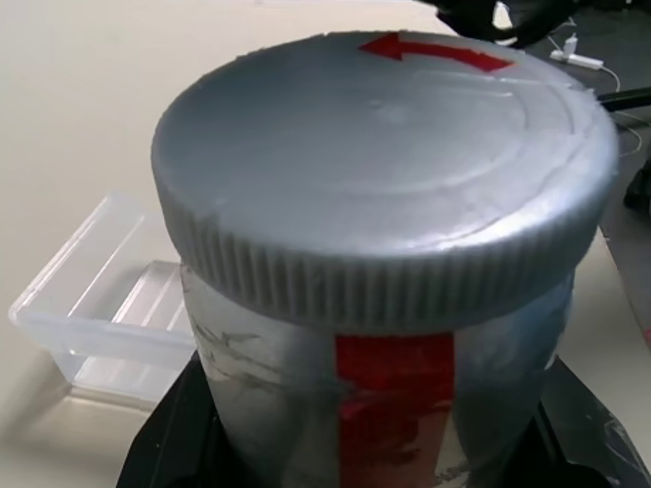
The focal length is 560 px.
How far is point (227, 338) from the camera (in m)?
0.07
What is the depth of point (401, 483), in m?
0.08
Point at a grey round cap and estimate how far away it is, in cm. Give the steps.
Pixel: (357, 181)
Opposite edges: (158, 188), (612, 177)
Size in pixels = √((612 − 158)² + (188 − 177)²) = 454 px
Real size ≈ 4.9 cm
Depth = focal length × real size ÷ size in pixels = 560 × 4.9 ÷ 454 = 6.0 cm
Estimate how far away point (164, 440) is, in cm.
8.3
